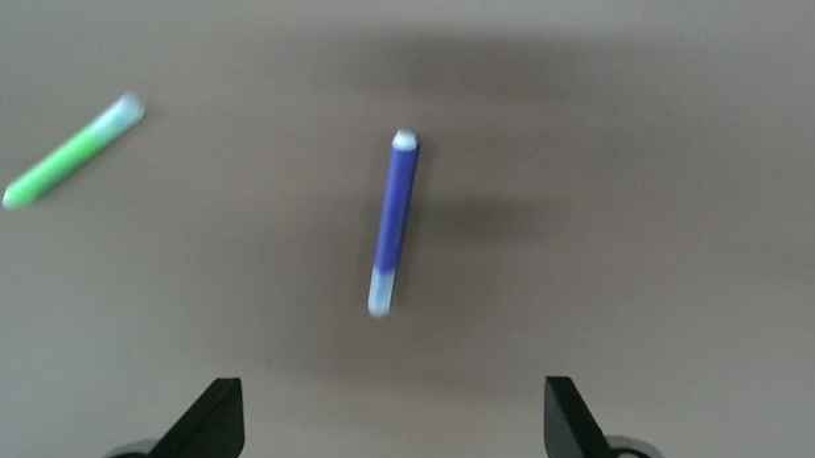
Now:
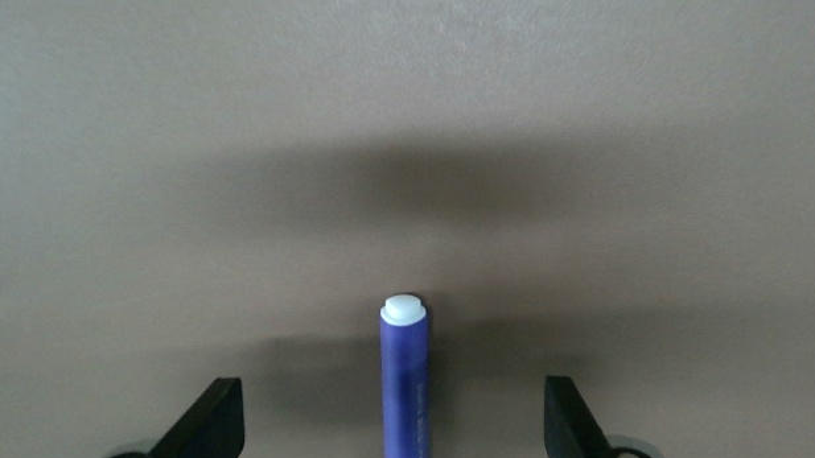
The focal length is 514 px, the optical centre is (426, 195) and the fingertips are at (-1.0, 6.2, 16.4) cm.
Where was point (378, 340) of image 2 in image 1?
[387, 163]
